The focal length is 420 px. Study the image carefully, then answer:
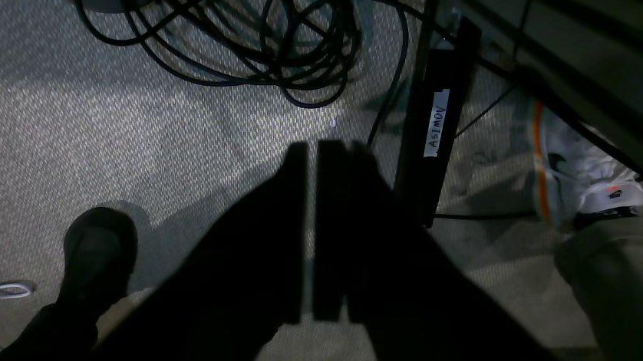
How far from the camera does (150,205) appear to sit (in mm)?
794

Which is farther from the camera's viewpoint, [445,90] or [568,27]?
[445,90]

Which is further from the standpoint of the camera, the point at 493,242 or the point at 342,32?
the point at 493,242

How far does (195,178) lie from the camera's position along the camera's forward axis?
2.492ft

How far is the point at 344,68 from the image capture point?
0.641 metres

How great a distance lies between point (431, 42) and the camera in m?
0.564

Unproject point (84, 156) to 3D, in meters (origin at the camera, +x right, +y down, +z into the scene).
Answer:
(-0.418, -0.041, 0.746)

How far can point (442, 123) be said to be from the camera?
0.625 m

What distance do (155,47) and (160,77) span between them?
45 millimetres

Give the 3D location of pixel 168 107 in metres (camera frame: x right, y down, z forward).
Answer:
(-0.249, -0.118, 0.691)

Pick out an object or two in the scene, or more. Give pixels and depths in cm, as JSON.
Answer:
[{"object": "carpeted floor", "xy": [24, 122], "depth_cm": 71.6}]

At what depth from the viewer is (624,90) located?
21.3 centimetres

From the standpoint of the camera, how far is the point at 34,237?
0.847 metres

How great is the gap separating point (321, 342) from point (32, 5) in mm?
911

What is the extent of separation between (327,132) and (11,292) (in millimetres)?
819

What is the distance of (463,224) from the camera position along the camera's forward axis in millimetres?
804

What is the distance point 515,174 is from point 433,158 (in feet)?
0.637

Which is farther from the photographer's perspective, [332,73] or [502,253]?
[502,253]
